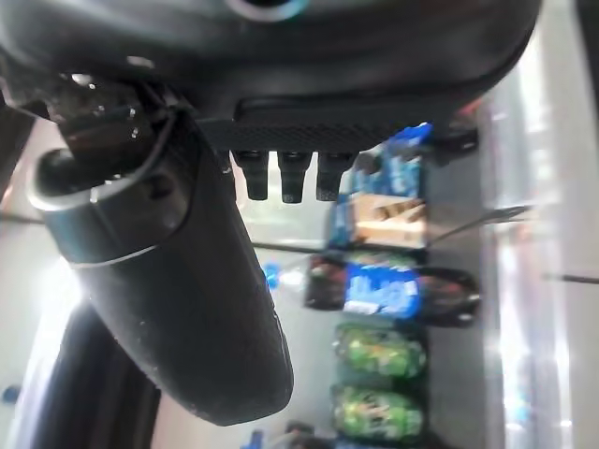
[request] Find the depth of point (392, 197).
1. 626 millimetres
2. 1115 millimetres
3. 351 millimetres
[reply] 1
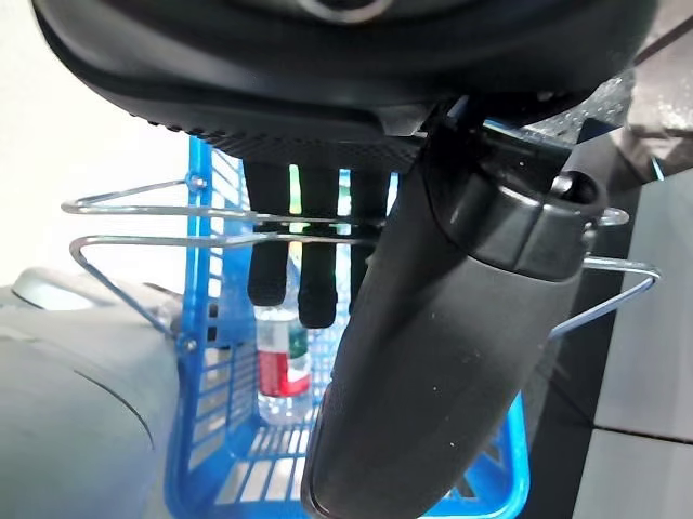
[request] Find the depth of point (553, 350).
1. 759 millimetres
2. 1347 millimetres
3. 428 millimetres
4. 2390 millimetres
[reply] 1
